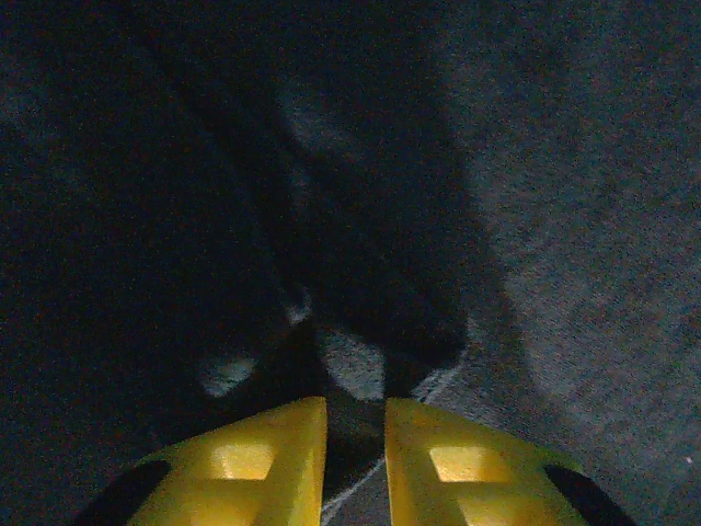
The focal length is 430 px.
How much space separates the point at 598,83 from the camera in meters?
0.08

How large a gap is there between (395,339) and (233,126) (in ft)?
0.17

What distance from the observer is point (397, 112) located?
72 mm

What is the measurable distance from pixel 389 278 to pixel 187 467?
0.05 m

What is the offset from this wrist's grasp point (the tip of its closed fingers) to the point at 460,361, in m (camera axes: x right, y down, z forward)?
(0.023, -0.013, 0.000)

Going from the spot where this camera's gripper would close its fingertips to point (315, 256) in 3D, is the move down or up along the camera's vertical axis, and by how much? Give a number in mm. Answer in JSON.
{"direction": "up", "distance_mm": 35}

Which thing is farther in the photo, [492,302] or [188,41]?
[492,302]

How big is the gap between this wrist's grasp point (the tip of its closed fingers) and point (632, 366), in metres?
0.07

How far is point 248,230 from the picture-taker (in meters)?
0.07

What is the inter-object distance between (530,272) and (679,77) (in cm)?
4.6

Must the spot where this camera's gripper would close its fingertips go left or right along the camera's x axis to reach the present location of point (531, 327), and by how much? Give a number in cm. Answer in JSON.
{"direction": "right", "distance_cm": 3.9}

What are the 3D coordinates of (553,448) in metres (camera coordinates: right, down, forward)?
(0.054, 0.050, 0.113)

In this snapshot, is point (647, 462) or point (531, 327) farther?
point (647, 462)

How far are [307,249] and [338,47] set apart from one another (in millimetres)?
33

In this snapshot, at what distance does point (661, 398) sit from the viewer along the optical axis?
114 millimetres

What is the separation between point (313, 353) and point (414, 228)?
3.1cm

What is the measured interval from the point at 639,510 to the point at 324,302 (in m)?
0.13

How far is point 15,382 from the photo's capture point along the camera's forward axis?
0.239 ft

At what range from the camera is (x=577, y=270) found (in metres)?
0.09

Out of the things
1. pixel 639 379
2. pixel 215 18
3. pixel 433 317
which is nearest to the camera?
pixel 215 18

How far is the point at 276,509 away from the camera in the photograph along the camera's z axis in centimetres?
5.3

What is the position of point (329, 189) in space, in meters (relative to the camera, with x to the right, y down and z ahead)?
(-0.004, -0.013, 0.074)

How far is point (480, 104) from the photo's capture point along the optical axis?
7.4 cm

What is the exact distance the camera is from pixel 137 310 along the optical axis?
0.07 meters

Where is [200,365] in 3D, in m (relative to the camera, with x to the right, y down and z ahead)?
(-0.028, 0.019, 0.080)

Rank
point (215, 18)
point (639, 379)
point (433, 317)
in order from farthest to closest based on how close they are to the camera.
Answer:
point (639, 379), point (433, 317), point (215, 18)

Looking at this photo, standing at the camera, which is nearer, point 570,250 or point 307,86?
point 307,86
